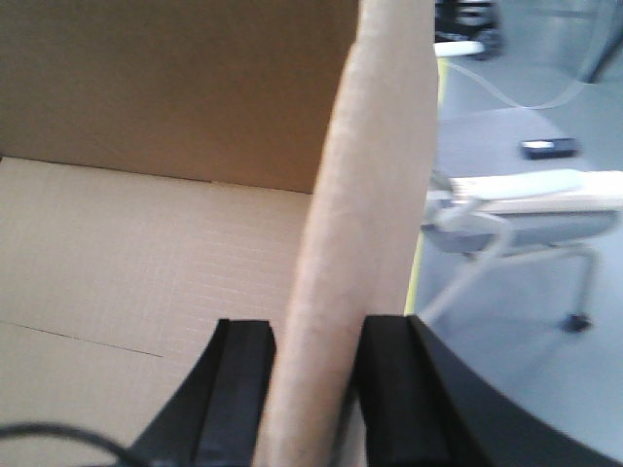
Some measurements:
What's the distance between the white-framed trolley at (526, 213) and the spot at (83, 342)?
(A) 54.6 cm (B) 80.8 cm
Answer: (B)
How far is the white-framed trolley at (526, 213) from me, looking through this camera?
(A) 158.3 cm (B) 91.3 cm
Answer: (B)
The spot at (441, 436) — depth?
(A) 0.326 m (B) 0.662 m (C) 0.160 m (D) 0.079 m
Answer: (D)
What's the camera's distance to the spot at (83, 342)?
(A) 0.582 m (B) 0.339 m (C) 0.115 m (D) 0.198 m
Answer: (B)
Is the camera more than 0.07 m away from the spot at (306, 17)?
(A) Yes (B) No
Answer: (A)
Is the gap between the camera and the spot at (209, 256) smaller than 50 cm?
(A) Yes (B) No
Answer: (A)
